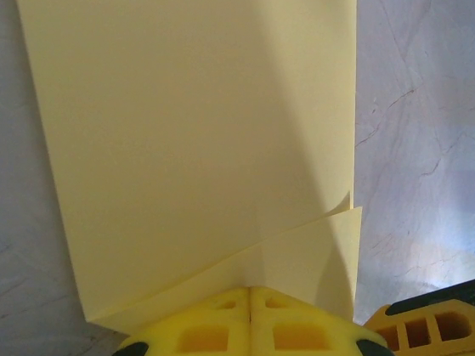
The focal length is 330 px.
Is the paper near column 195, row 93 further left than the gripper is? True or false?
true
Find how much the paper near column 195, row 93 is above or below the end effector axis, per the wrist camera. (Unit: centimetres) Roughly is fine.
Moving 6 cm up aligns it.
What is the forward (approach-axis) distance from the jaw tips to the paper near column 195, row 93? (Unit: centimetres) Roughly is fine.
Around 1 cm to go.
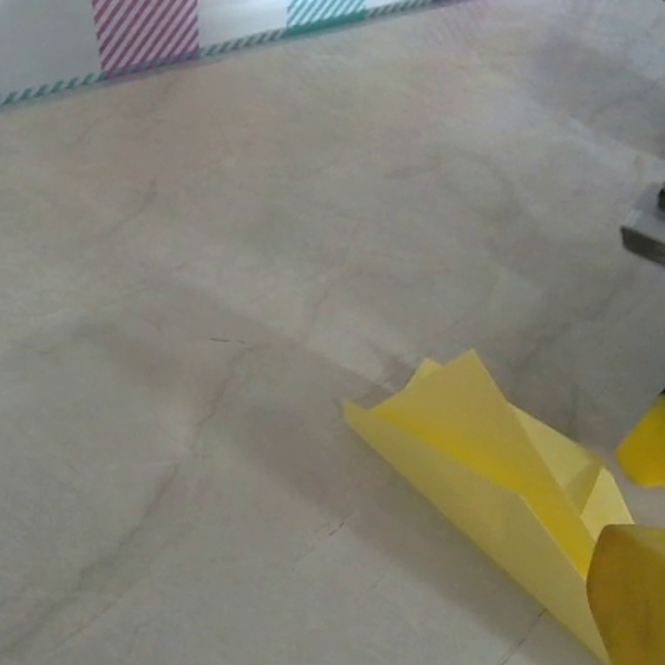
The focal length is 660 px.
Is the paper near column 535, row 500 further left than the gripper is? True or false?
false
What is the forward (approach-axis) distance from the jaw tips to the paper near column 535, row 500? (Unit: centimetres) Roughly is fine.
Around 13 cm to go.
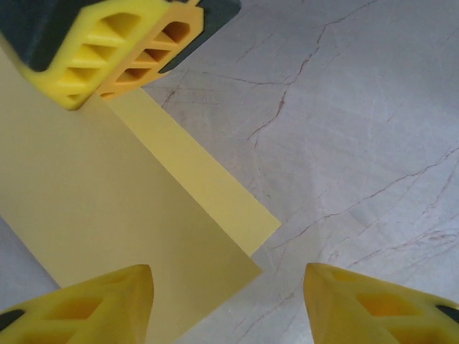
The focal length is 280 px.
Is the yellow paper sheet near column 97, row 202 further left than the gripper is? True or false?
true
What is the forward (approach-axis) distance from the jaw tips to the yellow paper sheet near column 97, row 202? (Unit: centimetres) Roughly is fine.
Around 2 cm to go.
